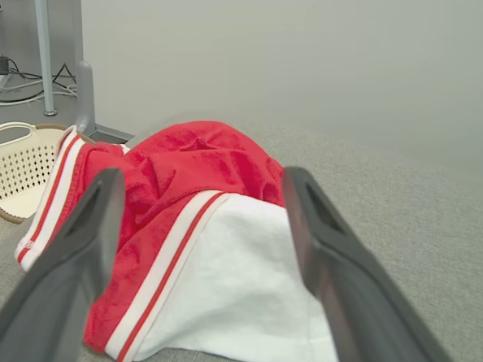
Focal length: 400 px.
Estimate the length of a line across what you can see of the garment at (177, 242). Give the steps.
Real span ~ 15.0 cm
Endpoints: (175, 346), (181, 124)
Apparent span = sqrt((181 - 175)**2 + (346 - 124)**2) = 222 px
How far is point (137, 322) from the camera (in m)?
0.21
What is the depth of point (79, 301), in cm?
7.5
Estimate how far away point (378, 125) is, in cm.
76.1
